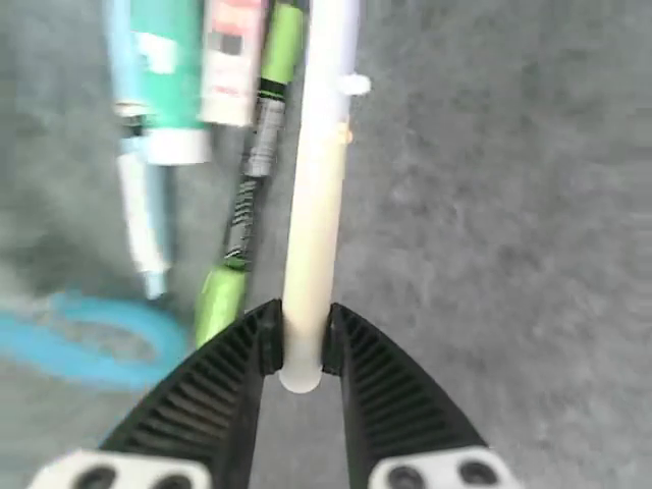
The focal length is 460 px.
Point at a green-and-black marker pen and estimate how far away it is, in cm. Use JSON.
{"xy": [254, 172], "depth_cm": 17.9}
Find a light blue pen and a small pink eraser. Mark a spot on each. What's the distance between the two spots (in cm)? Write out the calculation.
Light blue pen: at (139, 194), depth: about 17.9 cm
Small pink eraser: at (231, 56), depth: about 15.9 cm
Difference across the image: about 6.1 cm
Depth difference = 17.9 - 15.9 = 2.0 cm
Distance = sqrt(difference across the image^2 + depth difference^2) = sqrt(6.1^2 + 2.0^2) = 6.4 cm
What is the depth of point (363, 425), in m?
0.089
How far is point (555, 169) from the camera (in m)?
0.182
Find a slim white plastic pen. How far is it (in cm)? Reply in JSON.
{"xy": [322, 152], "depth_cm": 12.3}
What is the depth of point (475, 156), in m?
0.180
